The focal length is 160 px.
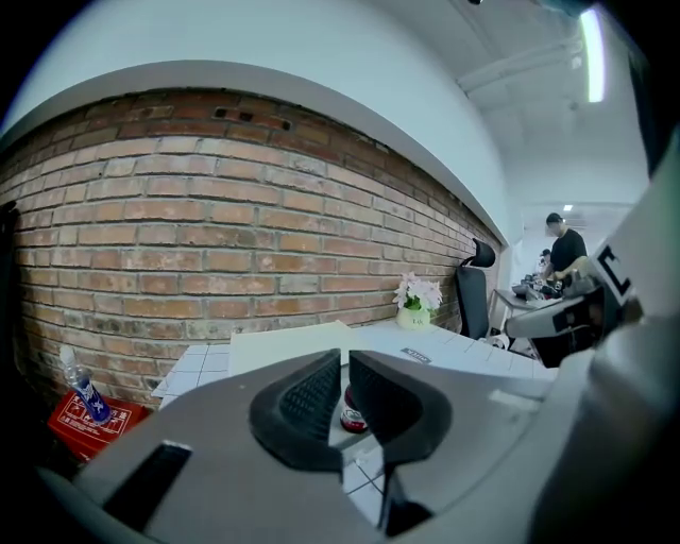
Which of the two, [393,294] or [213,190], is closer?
[213,190]

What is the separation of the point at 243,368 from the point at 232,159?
1.513 ft

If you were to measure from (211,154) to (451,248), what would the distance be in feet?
3.822

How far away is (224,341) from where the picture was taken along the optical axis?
34.7cm

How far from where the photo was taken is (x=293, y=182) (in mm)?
399

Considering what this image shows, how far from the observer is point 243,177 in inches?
13.18

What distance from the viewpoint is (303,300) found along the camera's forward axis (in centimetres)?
44.7

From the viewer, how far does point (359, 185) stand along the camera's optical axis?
0.502 metres

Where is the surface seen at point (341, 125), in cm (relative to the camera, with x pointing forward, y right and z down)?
(44.1, 0.3, -50.5)

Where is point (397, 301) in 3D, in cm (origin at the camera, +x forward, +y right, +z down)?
(54.7, 20.3, 10.4)

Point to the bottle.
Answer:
[352, 413]

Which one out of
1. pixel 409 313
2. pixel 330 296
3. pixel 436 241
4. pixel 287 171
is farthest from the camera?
pixel 436 241

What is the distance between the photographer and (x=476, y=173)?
0.717m

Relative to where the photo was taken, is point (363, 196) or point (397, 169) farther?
point (397, 169)

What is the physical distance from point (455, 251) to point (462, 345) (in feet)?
2.335

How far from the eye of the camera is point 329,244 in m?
0.472

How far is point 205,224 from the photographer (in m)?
0.306

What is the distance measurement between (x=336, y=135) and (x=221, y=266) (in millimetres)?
528
